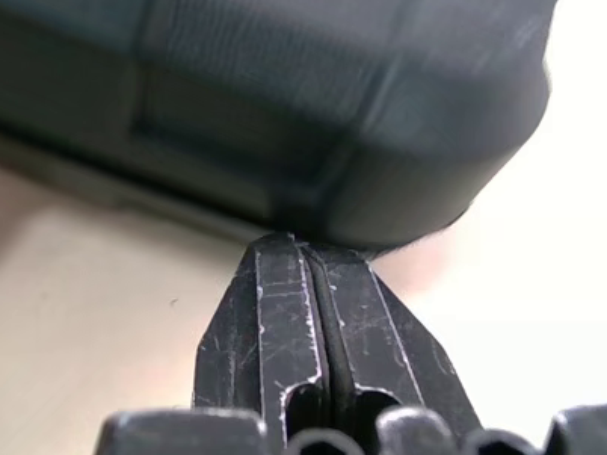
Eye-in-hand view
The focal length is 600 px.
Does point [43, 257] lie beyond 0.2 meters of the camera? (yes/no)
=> No
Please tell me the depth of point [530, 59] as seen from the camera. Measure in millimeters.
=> Around 85 millimeters
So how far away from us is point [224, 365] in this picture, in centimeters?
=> Around 6.5 centimeters
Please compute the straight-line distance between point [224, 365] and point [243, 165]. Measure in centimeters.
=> Around 3.2 centimeters
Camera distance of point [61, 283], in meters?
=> Around 0.116 meters
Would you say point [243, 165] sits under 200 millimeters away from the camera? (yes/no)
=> Yes
